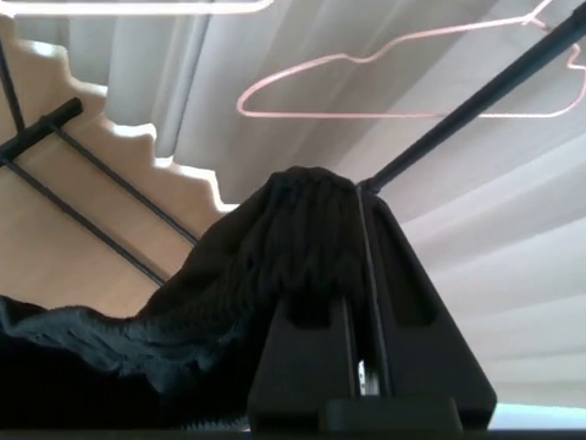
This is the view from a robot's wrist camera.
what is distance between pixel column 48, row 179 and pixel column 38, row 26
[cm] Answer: 48.2
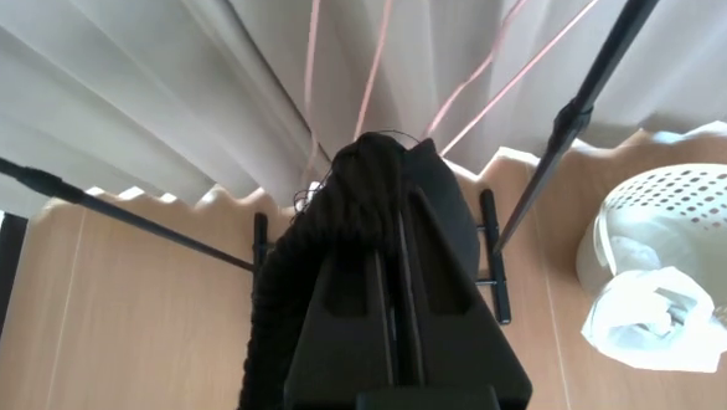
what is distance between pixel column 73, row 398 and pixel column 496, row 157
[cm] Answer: 163.4
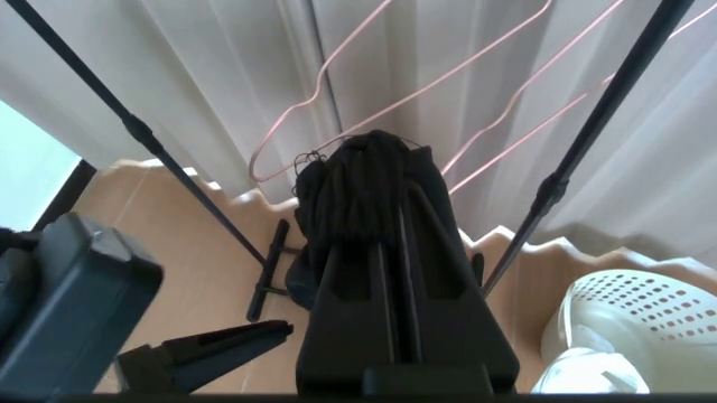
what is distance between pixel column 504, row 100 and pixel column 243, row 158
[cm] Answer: 88.3
